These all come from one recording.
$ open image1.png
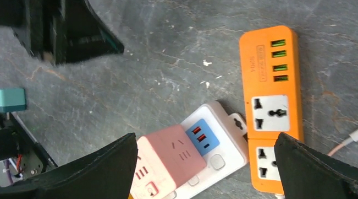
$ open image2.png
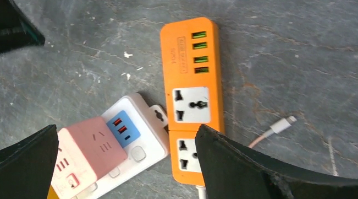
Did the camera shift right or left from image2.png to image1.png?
Left

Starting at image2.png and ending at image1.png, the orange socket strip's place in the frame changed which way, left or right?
Right

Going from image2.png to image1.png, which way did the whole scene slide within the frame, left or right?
Right

